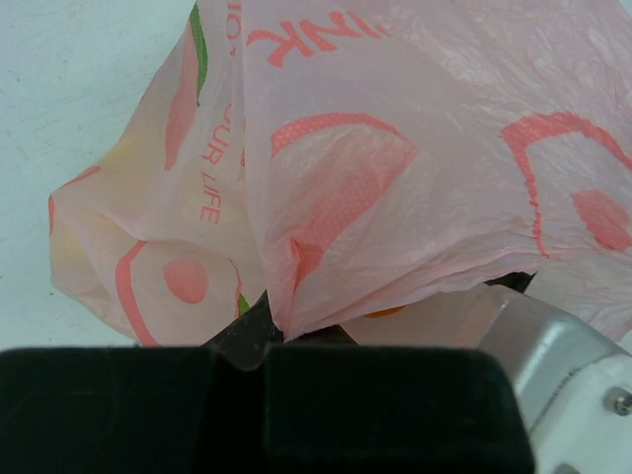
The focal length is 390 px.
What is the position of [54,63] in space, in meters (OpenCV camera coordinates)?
(-0.207, -0.144, 0.312)

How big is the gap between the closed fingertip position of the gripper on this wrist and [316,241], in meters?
0.052

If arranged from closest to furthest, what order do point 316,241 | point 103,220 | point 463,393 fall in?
point 463,393 < point 316,241 < point 103,220

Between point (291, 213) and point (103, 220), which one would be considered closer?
point (291, 213)

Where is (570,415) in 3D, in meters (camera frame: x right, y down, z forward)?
(0.054, 0.036, 0.079)

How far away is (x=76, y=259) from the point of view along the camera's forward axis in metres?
0.260

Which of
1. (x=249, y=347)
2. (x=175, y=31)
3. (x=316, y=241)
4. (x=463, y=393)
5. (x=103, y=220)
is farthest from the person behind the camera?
(x=175, y=31)

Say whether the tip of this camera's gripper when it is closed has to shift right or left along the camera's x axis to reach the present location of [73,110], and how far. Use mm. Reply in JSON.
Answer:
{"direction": "left", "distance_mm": 188}

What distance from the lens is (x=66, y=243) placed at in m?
0.261

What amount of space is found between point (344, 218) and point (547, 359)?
0.056 m

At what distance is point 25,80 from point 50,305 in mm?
190

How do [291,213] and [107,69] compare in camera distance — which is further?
[107,69]

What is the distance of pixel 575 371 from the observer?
3.22 inches

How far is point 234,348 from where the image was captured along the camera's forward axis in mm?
80

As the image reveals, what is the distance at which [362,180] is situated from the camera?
10.5 cm

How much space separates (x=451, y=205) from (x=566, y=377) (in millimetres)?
48

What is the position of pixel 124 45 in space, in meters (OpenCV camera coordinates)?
(-0.148, -0.157, 0.308)

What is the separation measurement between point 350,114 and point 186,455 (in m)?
0.098

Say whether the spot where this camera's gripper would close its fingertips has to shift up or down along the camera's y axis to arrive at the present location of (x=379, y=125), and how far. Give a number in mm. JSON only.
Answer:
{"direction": "up", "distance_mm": 50}

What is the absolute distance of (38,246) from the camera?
1.089 ft

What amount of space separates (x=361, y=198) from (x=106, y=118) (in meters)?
0.293

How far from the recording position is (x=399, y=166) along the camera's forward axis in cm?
10.7

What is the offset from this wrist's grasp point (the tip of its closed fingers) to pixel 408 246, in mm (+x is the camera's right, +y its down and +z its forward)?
(31, -15, -49)

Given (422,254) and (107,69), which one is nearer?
(422,254)

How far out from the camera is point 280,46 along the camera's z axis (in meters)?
0.119

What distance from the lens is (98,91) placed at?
313 millimetres

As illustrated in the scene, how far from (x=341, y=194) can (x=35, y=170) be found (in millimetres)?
329
